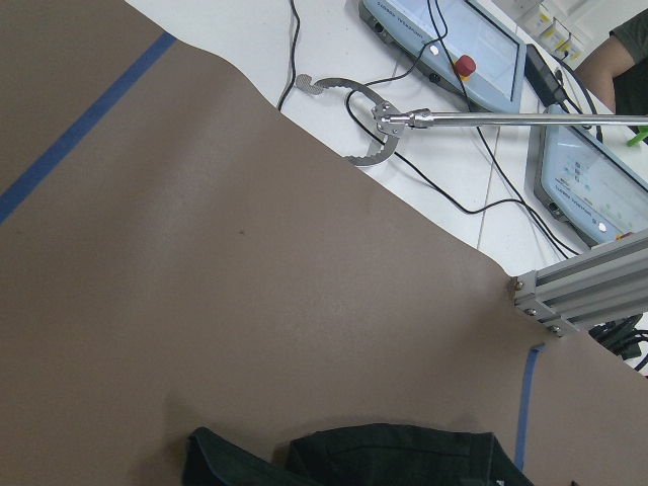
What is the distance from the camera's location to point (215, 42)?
517 millimetres

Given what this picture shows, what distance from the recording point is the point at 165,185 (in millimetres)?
310

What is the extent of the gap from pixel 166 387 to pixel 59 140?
6.41 inches

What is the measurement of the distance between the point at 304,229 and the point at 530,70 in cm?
68.6

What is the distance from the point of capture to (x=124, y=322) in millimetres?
266

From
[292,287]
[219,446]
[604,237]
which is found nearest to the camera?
[219,446]

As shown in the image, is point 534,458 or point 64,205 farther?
point 534,458

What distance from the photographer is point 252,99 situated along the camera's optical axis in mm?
374

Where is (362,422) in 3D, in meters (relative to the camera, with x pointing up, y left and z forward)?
(-0.119, -0.026, 0.317)

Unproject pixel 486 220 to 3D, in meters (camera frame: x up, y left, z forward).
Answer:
(0.035, -0.221, 0.642)

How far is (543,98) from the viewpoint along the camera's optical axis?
2.763 feet

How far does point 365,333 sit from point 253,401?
98 mm

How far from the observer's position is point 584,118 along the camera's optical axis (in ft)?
2.488

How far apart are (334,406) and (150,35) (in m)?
0.297

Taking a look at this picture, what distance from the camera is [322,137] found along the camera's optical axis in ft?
1.788

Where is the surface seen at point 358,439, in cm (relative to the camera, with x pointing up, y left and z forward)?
(-12.5, -2.2, 30.2)

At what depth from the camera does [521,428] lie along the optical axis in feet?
1.266

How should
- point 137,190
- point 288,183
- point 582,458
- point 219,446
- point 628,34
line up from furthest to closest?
1. point 628,34
2. point 582,458
3. point 288,183
4. point 137,190
5. point 219,446

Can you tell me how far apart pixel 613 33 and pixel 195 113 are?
1.282 meters

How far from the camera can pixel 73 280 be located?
0.261 meters

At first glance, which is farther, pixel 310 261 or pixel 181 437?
pixel 310 261

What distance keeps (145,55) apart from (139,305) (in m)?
0.186

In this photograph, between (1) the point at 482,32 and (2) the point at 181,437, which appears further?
(1) the point at 482,32
